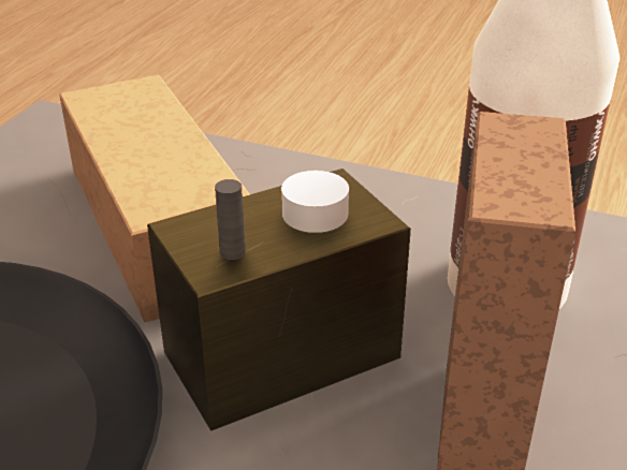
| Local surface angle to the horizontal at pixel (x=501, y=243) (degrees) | 90 deg |
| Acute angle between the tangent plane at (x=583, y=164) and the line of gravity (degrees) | 0 deg |
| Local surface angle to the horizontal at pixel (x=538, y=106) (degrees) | 90 deg |
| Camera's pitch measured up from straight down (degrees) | 55 deg |
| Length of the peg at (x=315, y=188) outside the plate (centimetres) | 1 cm |
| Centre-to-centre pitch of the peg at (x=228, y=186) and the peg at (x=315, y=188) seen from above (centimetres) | 4 cm |
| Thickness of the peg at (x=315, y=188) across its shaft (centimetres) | 2 cm |
